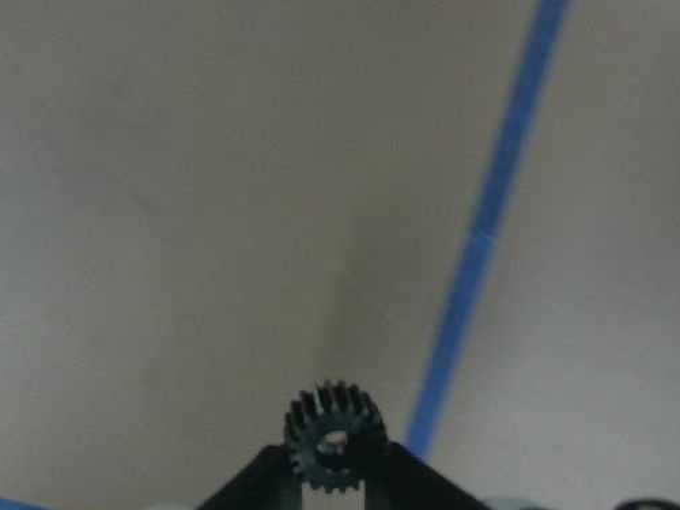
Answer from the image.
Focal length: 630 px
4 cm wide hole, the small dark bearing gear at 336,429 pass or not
Yes.

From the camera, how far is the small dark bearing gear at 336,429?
13.0 cm.

